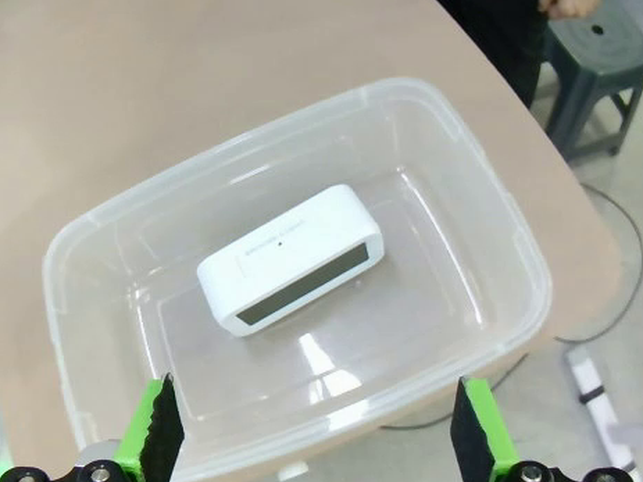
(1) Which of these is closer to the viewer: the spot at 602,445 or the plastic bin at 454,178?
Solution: the plastic bin at 454,178
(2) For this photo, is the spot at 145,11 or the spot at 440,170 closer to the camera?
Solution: the spot at 440,170
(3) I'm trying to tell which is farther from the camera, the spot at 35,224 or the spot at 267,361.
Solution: the spot at 35,224
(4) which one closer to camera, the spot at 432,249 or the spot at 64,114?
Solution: the spot at 432,249
